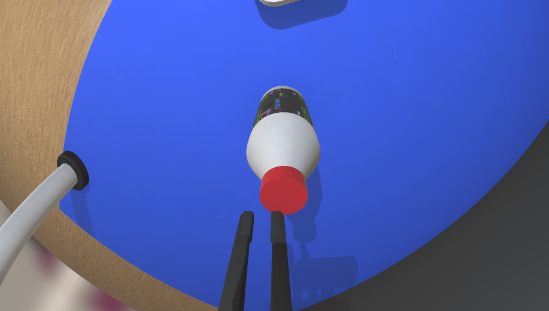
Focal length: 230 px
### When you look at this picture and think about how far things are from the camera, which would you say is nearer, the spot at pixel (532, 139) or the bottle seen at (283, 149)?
The bottle seen at (283, 149).

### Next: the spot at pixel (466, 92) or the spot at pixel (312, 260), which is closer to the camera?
The spot at pixel (466, 92).

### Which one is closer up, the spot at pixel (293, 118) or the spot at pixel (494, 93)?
The spot at pixel (293, 118).

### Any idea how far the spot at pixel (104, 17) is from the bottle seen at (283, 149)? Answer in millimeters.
Roughly 326 millimetres.

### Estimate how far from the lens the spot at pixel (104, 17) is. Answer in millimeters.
Roughly 223 millimetres.

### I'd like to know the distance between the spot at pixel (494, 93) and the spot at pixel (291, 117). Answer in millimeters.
Roughly 387 millimetres.

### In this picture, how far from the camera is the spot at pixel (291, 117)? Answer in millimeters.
Roughly 176 millimetres.

